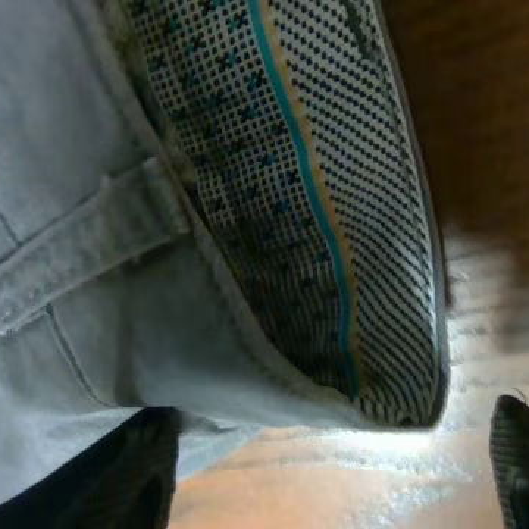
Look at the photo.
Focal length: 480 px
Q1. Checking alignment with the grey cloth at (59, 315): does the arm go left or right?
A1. left

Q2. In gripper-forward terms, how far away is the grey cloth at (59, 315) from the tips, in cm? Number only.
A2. 3.1

